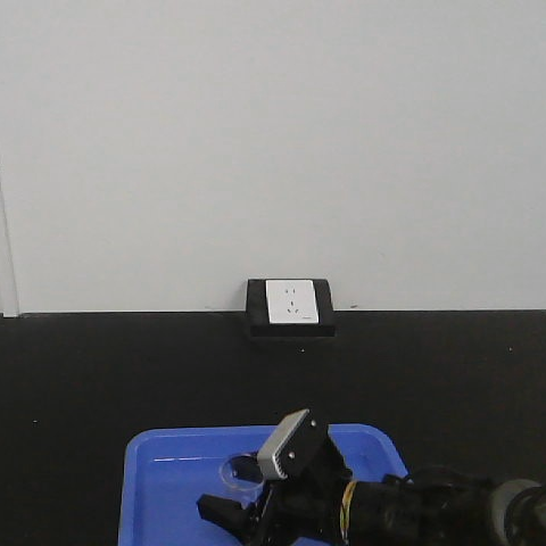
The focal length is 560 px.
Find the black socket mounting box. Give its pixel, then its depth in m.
(276, 308), 0.969 m
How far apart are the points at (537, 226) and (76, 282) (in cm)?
82.8
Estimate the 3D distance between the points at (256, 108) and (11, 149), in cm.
40.6
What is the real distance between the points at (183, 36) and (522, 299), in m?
0.777
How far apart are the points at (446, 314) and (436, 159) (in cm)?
30.0
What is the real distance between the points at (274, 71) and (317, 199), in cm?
22.6
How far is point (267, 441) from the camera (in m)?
0.717
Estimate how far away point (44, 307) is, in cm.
104.1
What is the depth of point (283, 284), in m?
1.001
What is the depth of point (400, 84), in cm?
89.2
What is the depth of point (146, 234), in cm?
99.0
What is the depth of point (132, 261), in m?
1.009
